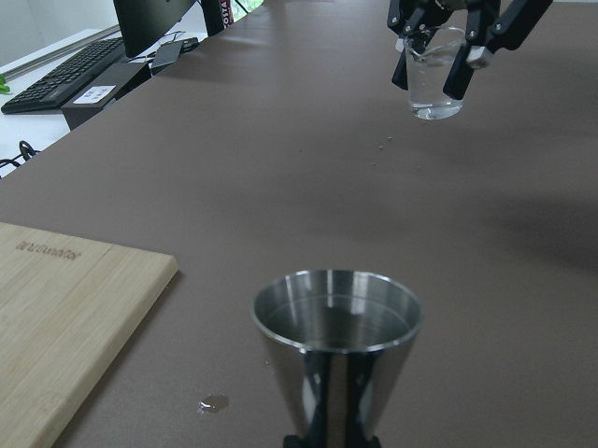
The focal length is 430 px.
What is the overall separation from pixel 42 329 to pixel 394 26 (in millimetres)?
340

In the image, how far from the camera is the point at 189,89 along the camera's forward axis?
28.38 inches

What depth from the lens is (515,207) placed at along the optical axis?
43.0cm

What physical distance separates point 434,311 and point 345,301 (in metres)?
0.221

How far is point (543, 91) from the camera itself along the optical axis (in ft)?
2.071

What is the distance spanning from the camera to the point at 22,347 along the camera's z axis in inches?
12.39

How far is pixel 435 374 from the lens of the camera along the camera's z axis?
0.975 ft

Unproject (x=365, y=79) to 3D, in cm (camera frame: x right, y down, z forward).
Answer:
(10.8, -23.9, 70.7)

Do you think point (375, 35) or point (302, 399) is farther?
point (375, 35)

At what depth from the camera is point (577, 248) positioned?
0.382 m

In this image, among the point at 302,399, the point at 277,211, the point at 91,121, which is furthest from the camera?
the point at 91,121

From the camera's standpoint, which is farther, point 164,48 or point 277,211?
point 164,48

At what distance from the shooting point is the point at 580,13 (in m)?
0.918

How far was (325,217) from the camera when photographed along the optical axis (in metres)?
0.437

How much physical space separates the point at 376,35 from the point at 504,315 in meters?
0.714

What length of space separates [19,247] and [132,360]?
0.585 feet

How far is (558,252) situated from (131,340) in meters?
0.364

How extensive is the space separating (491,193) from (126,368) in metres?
0.377

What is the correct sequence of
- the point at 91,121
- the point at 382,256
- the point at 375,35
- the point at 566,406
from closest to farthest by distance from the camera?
the point at 566,406 → the point at 382,256 → the point at 91,121 → the point at 375,35

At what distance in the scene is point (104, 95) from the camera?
0.812m

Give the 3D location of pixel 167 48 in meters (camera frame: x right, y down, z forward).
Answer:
(-0.326, -0.442, 1.073)

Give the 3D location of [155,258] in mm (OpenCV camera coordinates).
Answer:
(-126, 28, 381)
